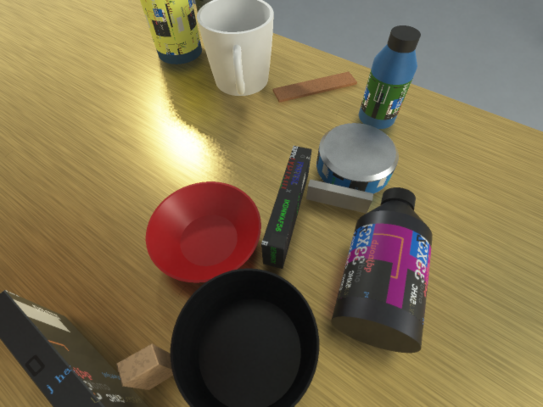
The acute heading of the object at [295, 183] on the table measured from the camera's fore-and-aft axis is 16°.
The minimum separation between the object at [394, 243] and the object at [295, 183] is 5.2 cm.
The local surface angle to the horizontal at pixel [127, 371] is 0°.
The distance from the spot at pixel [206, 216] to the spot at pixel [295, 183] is 10.1 cm.
